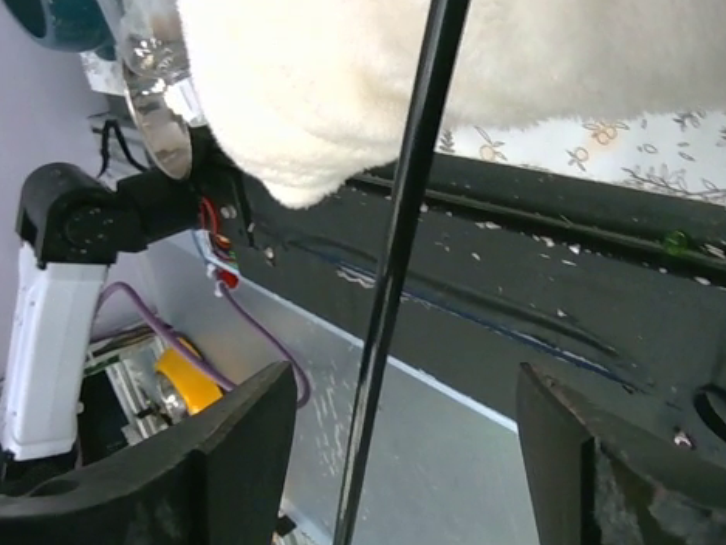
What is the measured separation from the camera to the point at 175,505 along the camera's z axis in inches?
2.92

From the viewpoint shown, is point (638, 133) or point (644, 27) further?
point (638, 133)

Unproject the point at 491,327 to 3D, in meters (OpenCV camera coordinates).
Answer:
(0.071, 0.031, 0.330)

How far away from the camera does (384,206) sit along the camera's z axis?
36.9 cm

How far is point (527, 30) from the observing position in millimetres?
136

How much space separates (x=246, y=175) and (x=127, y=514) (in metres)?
0.452

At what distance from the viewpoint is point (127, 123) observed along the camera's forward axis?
0.717m

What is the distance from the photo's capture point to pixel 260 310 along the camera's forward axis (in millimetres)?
587

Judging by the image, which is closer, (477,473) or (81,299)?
(477,473)

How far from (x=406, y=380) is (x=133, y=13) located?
391mm

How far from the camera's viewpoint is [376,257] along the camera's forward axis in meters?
0.396

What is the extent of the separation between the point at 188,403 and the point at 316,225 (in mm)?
455

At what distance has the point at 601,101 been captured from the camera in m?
0.151

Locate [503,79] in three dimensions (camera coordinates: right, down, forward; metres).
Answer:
(0.036, -0.049, 0.154)

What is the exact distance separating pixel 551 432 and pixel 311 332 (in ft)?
1.372

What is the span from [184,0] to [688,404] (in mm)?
265

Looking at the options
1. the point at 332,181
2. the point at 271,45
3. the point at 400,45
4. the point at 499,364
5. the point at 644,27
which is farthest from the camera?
the point at 499,364

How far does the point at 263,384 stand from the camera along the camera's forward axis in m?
0.122

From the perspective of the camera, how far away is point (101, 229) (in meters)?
0.498

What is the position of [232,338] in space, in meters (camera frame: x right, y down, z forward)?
(-0.145, 0.074, 0.690)

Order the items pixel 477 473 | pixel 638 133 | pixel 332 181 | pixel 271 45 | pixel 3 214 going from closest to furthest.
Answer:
1. pixel 271 45
2. pixel 638 133
3. pixel 332 181
4. pixel 477 473
5. pixel 3 214

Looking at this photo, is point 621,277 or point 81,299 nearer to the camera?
point 621,277

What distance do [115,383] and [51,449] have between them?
892 millimetres
